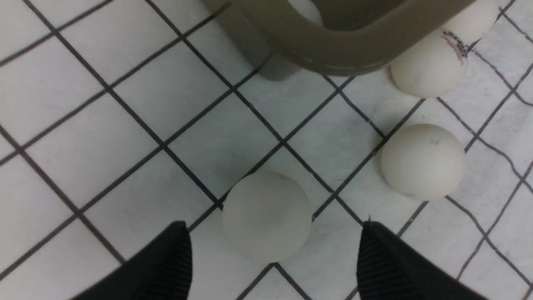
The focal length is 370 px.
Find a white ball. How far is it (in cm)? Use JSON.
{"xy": [267, 213], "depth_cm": 15.6}
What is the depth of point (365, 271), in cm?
11.1
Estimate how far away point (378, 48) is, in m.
0.124
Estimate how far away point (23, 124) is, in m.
0.175
